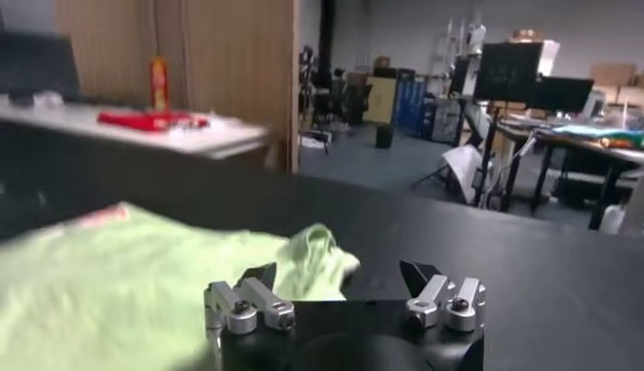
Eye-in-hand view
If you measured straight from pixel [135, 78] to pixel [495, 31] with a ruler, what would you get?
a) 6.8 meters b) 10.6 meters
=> a
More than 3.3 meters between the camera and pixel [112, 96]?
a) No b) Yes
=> a
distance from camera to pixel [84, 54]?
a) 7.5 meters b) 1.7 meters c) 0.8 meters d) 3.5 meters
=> b
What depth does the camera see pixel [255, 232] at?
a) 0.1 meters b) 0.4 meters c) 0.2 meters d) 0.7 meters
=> b
